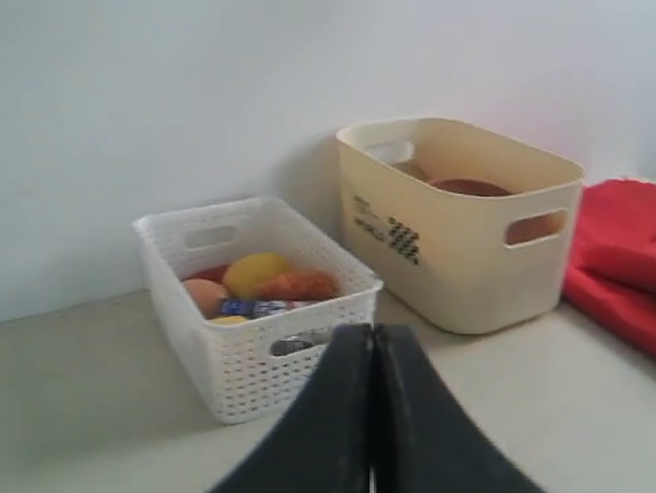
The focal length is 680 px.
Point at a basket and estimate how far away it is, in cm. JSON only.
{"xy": [245, 382], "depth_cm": 48.5}
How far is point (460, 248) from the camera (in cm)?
57.8
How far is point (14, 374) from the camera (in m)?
0.540
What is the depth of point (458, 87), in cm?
79.9
